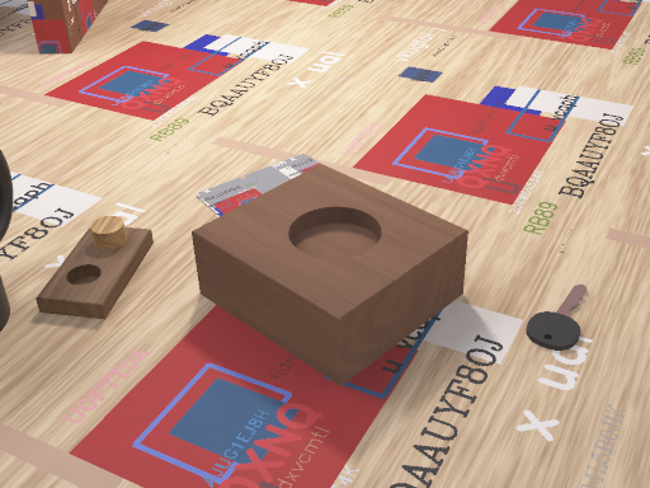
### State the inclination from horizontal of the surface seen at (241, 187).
0°

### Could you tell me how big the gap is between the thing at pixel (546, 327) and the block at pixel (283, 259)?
3.9 centimeters

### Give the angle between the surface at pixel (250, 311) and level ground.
90°

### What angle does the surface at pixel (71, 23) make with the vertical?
1°

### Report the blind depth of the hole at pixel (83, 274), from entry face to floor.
0.8 centimeters

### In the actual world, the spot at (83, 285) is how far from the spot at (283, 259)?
11.5 centimeters

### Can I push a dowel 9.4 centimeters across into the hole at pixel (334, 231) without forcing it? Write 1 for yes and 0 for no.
0

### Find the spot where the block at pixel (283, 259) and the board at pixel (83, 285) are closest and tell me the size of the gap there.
4.2 centimeters

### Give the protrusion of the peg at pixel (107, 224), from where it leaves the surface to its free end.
1.1 centimeters

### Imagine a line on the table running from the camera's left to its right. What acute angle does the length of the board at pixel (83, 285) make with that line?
79°

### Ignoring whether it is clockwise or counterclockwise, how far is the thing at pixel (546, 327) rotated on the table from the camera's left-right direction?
56°

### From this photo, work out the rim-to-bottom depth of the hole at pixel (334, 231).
1.0 centimeters

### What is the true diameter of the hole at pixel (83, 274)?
1.8 centimeters

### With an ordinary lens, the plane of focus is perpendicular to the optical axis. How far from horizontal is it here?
55°

